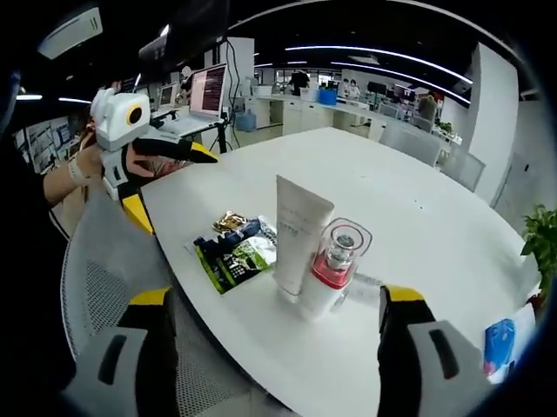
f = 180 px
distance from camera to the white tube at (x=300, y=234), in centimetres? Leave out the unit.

16.6

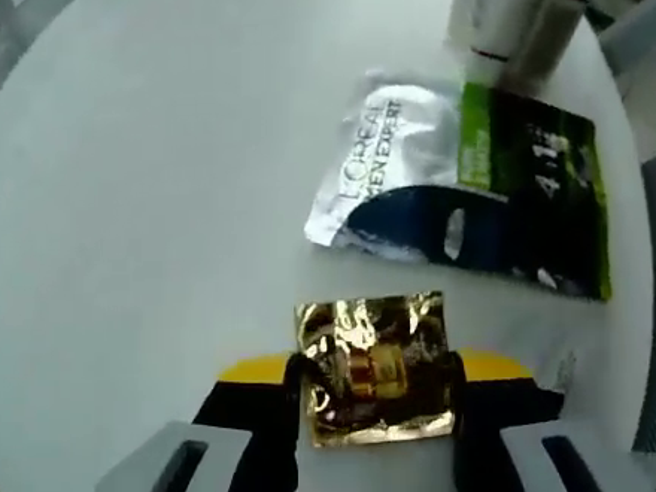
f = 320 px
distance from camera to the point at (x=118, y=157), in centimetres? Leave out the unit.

18.2

